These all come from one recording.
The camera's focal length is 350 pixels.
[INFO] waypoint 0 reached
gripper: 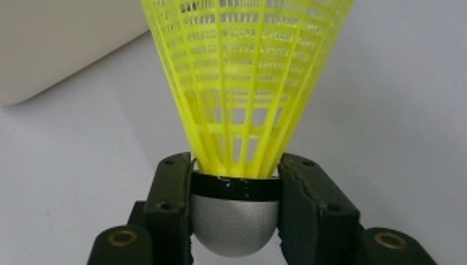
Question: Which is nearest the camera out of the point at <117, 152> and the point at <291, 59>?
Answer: point at <291, 59>

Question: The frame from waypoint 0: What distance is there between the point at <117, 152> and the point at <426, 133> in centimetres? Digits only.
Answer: 14.9

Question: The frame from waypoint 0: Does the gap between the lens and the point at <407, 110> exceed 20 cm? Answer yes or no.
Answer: no

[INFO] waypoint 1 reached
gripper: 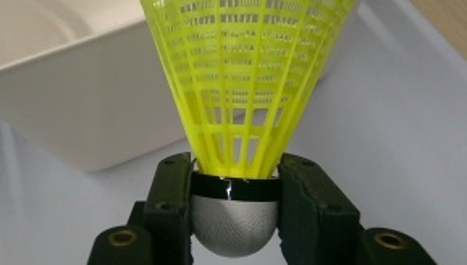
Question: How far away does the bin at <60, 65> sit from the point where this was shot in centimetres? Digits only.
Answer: 15.6

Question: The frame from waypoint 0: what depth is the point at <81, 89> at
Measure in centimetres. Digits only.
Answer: 20.0

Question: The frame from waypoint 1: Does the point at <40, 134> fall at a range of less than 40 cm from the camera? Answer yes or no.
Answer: yes

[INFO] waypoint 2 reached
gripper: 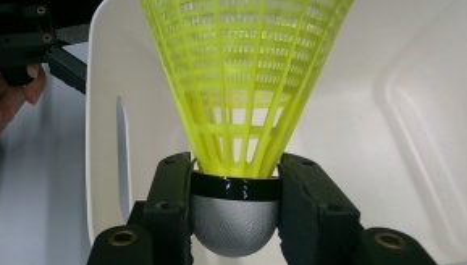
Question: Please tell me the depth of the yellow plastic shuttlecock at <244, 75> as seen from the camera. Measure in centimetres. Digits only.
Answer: 7.6

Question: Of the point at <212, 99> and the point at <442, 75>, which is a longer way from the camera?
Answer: point at <442, 75>

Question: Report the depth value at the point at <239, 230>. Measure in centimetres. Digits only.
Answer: 8.2

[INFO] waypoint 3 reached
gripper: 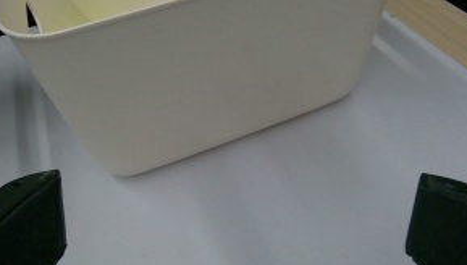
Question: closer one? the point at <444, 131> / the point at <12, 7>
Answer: point at <12, 7>

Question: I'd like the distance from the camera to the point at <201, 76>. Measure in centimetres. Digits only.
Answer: 22.8

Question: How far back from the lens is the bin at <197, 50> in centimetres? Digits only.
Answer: 21.0

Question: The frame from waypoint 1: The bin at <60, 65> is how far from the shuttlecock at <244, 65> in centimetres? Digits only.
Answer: 11.6

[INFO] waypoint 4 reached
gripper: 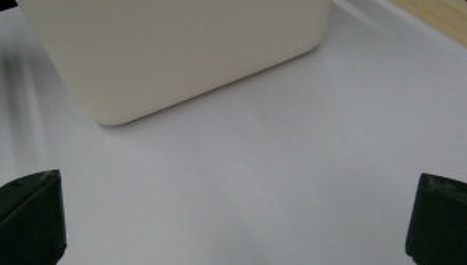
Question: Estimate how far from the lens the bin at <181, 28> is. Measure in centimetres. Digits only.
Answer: 25.9

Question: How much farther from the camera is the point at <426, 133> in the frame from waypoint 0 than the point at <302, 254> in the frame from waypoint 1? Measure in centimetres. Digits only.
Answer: 9.2

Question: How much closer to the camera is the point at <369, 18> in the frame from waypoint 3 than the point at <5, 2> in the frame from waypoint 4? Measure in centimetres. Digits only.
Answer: 21.5

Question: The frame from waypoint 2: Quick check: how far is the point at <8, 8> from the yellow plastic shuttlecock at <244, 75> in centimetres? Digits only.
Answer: 21.1

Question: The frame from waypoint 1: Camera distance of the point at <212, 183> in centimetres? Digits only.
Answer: 8.1

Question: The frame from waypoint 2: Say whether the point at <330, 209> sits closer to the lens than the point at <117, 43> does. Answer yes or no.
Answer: yes

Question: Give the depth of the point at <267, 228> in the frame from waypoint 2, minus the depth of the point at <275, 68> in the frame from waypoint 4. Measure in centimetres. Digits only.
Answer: -26.4

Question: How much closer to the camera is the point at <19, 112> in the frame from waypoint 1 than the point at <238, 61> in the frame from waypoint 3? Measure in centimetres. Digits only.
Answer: 5.6

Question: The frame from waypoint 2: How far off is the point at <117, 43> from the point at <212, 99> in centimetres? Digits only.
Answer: 16.0

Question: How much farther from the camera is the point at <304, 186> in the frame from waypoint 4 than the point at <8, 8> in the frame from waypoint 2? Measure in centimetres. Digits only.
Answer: 4.8

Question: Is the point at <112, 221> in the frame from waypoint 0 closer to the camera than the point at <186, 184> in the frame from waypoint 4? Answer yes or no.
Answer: yes

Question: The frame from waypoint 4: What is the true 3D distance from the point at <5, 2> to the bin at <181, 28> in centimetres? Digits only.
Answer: 36.9

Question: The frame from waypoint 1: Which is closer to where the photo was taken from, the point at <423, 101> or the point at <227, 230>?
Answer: point at <227, 230>

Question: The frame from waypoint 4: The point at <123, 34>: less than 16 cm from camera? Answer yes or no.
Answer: no

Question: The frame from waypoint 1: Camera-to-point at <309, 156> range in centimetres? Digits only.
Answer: 28.6

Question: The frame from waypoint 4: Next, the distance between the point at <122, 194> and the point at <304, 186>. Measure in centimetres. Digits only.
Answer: 13.8

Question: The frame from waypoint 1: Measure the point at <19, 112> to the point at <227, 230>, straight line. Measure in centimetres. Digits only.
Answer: 15.1

